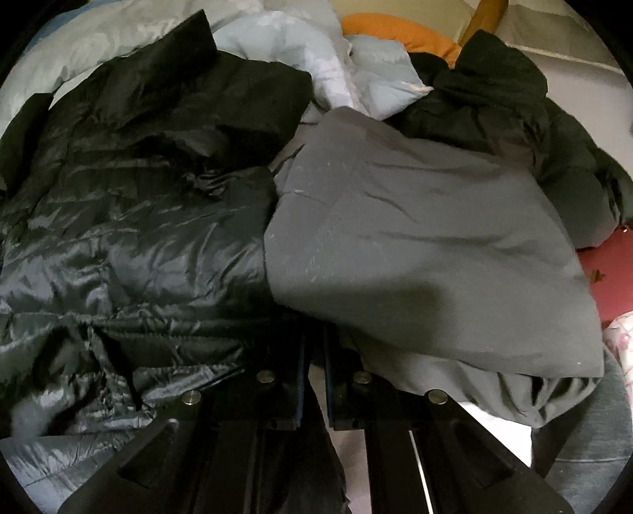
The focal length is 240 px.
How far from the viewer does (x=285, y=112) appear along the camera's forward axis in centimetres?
20.3

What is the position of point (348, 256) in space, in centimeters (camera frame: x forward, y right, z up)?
(10.8, 1.4, 0.5)

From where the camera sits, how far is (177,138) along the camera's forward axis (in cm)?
15.2

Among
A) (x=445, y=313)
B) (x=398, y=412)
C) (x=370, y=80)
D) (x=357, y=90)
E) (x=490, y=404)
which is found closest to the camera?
(x=398, y=412)

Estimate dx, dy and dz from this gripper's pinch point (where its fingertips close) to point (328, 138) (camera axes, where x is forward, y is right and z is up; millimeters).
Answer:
(11, 7, 119)

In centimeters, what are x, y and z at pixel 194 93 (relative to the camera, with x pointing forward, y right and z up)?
(18.4, -12.8, 18.4)

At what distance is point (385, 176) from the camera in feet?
0.432

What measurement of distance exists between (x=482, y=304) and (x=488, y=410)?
0.352ft

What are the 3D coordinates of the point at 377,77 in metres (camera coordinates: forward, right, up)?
(0.345, 0.116, 0.357)

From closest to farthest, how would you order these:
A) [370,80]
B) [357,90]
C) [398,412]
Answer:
[398,412] → [357,90] → [370,80]

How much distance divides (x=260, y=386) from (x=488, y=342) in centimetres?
10.5

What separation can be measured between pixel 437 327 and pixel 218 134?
0.653 ft

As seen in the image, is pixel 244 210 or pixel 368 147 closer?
pixel 244 210

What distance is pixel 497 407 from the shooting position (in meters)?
0.120

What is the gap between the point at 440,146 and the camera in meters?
0.166

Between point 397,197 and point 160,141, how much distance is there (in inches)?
7.90

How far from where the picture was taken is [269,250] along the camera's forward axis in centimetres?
10.9

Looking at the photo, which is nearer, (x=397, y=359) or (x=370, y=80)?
(x=397, y=359)

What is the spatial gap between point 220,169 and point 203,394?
0.540ft

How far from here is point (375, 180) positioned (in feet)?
0.423

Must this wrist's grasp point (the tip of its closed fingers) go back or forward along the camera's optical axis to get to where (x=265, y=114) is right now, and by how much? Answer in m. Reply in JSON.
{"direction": "forward", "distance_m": 0.062}

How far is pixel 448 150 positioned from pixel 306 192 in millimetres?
136

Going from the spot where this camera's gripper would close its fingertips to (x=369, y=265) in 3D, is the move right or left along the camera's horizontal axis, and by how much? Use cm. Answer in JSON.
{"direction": "right", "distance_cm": 2.2}

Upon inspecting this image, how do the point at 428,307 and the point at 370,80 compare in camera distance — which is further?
the point at 370,80

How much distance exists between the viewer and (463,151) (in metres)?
0.163

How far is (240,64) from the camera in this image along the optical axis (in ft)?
0.679

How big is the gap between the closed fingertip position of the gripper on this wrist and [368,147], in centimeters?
12.0
